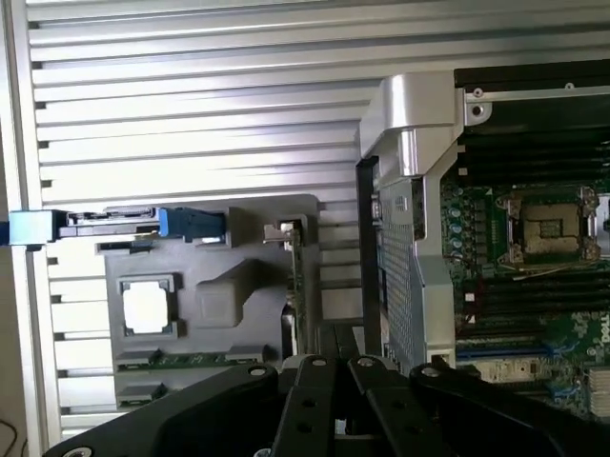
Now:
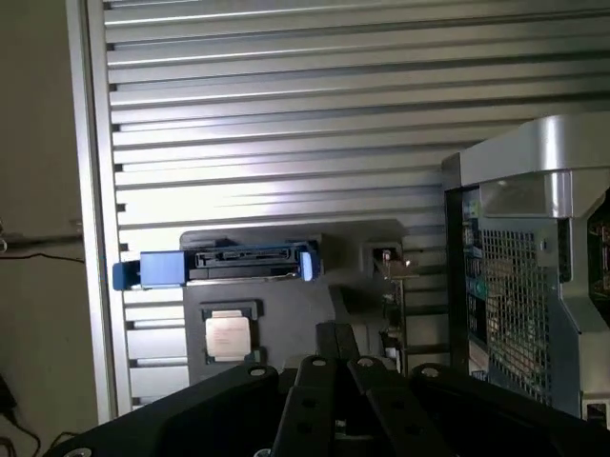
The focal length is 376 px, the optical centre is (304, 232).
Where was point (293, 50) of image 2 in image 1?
[211, 30]
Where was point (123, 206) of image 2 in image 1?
[49, 182]
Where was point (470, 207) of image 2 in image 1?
[376, 180]
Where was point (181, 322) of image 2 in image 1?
[104, 295]
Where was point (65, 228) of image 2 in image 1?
hidden
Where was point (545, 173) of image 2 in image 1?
[397, 133]
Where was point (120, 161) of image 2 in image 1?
[44, 138]
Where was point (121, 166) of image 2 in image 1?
[46, 143]
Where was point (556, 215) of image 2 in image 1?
[407, 173]
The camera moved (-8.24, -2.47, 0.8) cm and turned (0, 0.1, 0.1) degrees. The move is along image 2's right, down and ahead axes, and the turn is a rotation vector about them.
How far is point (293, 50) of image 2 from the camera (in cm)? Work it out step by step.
Same point in image 1: (211, 30)
Lens distortion: small
Corrected for the turn = (211, 30) rotated by (0, -0.1, -0.1) degrees = (210, 30)
Disparity in x = 210 - 293 = -83 px
Pixels from centre = 210 - 304 = -94 px
Depth = (focal length · move right - pixels from centre · move ahead) / disparity = (376 · (-8.24) - (-94) · 0.8) / (-83) = (-3098.24 - (-75.2)) / (-83) = -3023.04 / (-83) = 36.4 cm
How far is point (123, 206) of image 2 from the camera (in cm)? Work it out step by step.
Same point in image 1: (49, 182)
Lens distortion: small
Corrected for the turn = (49, 182) rotated by (0, -0.1, -0.1) degrees = (48, 182)
Disparity in x = 48 - 123 = -75 px
Pixels from centre = 48 - 304 = -256 px
Depth = (focal length · move right - pixels from centre · move ahead) / disparity = (376 · (-8.24) - (-256) · 0.8) / (-75) = (-3098.24 - (-204.8)) / (-75) = -2893.44 / (-75) = 38.6 cm
